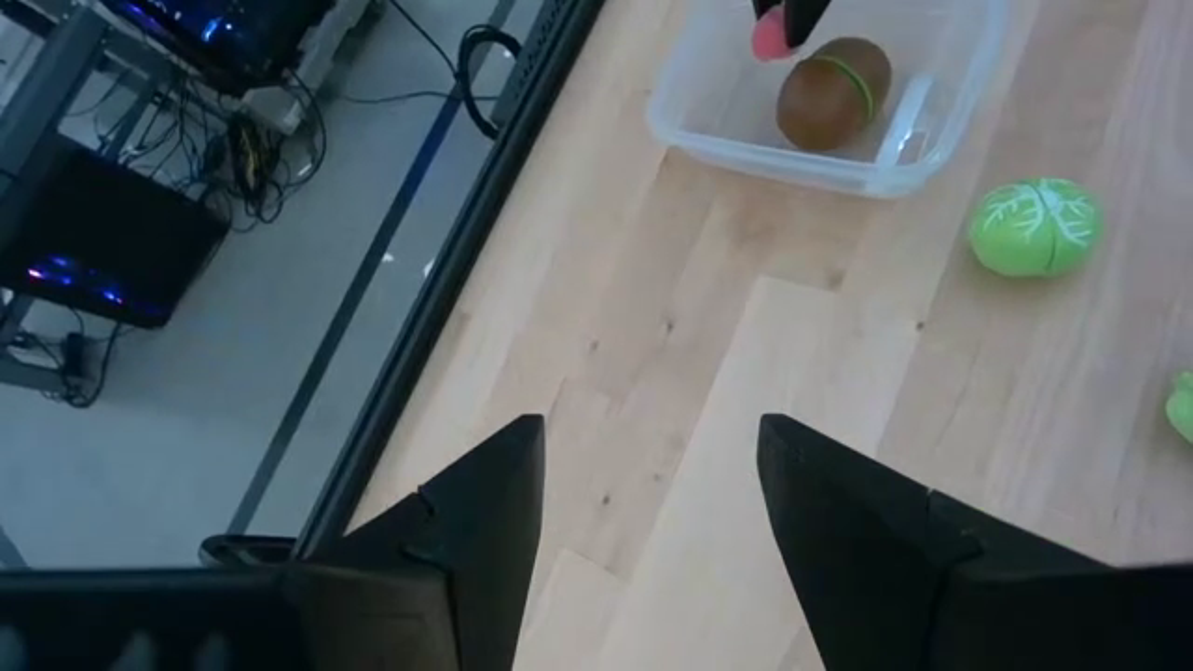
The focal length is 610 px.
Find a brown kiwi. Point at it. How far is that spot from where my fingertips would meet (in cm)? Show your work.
Where the fingertips would meet: pixel (657, 446), depth ≈ 11.0 cm
Brown kiwi: pixel (834, 92), depth ≈ 32.5 cm
Forward = object depth - fingertip depth = 32.5 - 11.0 = 21.5 cm
Right of the fingertips ≈ 11.6 cm
Down from the fingertips ≈ -15.4 cm
Straight-line distance = √(forward² + right² + down²) = √(21.5² + 11.6² + (-15.4)²) = 28.9 cm
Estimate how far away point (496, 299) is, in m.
0.434
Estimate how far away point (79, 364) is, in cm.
219.0
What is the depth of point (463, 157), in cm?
170.6
